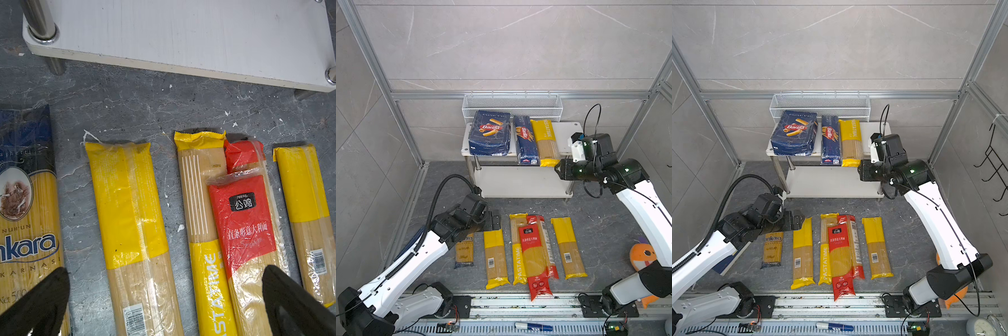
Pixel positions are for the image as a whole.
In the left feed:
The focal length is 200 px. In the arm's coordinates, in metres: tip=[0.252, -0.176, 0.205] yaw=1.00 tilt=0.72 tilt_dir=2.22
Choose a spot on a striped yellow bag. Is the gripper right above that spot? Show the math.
Striped yellow bag: pixel (200, 196)
Going straight down, the gripper lands at: (126, 237)
Offset right in the picture: about 0.105 m
Offset up in the picture: about 0.051 m
Picture right, in the arm's axes = (cos(yaw), sin(yaw)) = (cos(1.00), sin(1.00)) = (0.540, 0.841)
Picture up, in the arm's axes = (-sin(yaw), cos(yaw)) = (-0.841, 0.540)
Move = offset right * picture right + offset up * picture up = 0.105 * (0.540, 0.841) + 0.051 * (-0.841, 0.540) = (0.014, 0.116) m
New position = tip + move = (0.252, -0.176) + (0.014, 0.116) = (0.266, -0.060) m
Distance to move = sqrt(0.014^2 + 0.116^2) = 0.117 m
Lined up (within 0.02 m)? 0.117 >= 0.02, so no
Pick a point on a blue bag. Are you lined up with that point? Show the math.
Blue bag: pixel (19, 213)
Going straight down, the gripper lands at: (126, 237)
Offset right in the picture: about -0.119 m
Offset up in the picture: about 0.030 m
Picture right, in the arm's axes = (cos(yaw), sin(yaw)) = (cos(1.00), sin(1.00)) = (0.540, 0.841)
Picture up, in the arm's axes = (-sin(yaw), cos(yaw)) = (-0.841, 0.540)
Move = offset right * picture right + offset up * picture up = -0.119 * (0.540, 0.841) + 0.030 * (-0.841, 0.540) = (-0.089, -0.084) m
New position = tip + move = (0.252, -0.176) + (-0.089, -0.084) = (0.163, -0.260) m
Distance to move = sqrt((-0.089)^2 + (-0.084)^2) = 0.122 m
Lined up (within 0.02 m)? 0.122 >= 0.02, so no
